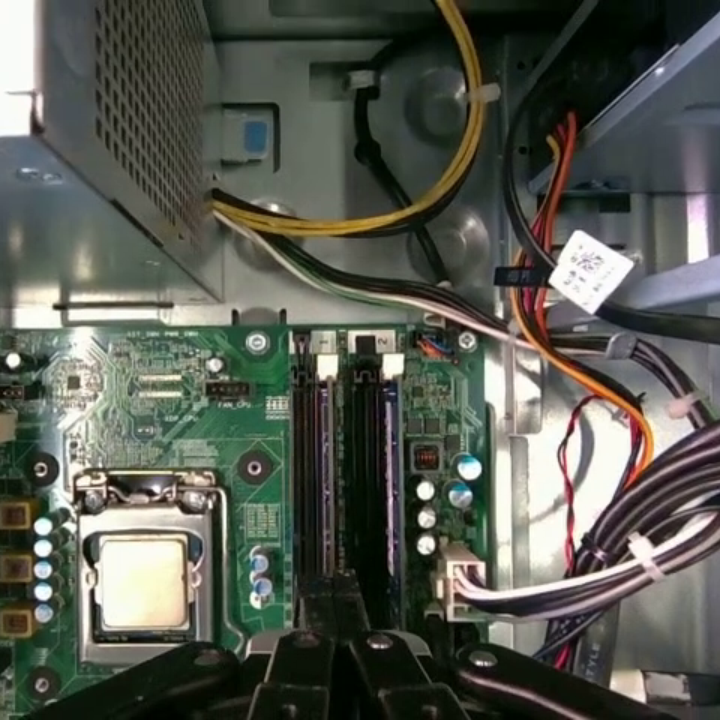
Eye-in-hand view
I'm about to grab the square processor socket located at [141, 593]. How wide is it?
3.0 cm
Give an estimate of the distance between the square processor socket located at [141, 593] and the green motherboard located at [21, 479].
5.8 cm
